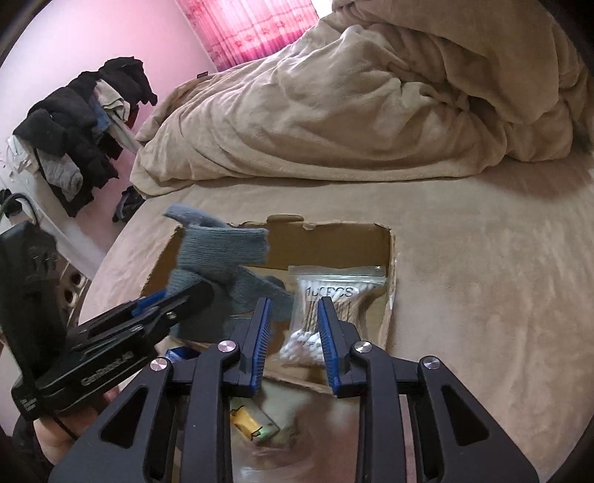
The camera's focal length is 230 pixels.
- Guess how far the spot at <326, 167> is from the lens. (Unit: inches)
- Roughly 12.9 in
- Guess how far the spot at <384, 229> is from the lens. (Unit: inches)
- Roughly 6.5 in
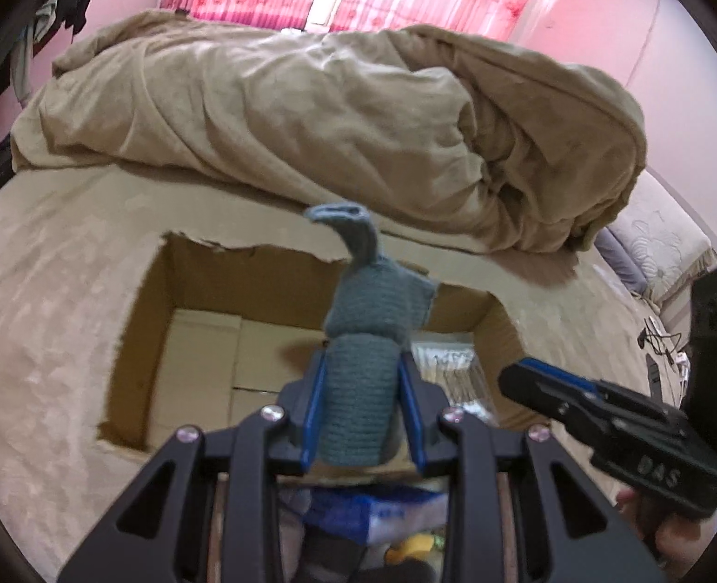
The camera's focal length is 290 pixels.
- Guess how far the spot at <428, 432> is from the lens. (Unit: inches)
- Roughly 2.9 in
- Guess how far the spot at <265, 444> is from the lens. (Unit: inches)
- Roughly 2.6 in
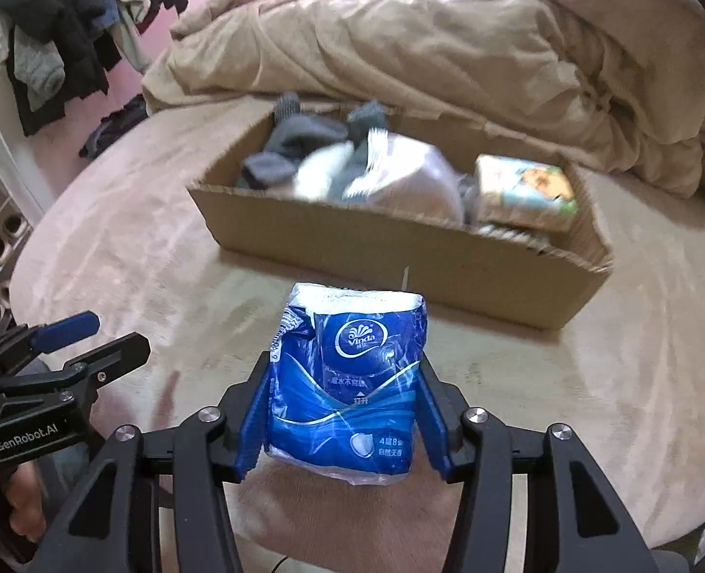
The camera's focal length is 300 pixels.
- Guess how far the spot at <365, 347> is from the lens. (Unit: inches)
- Roughly 4.0 in
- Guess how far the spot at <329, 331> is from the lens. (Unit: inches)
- Roughly 4.2 in
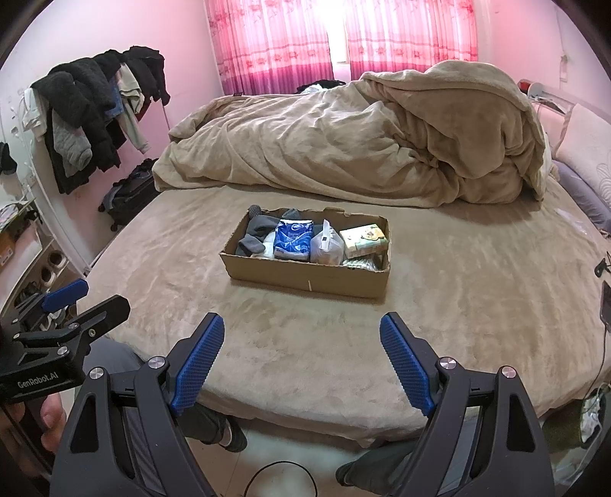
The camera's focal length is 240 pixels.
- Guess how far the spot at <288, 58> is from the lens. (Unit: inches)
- Roughly 80.7 in
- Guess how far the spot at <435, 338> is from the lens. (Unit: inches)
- Roughly 11.0 in
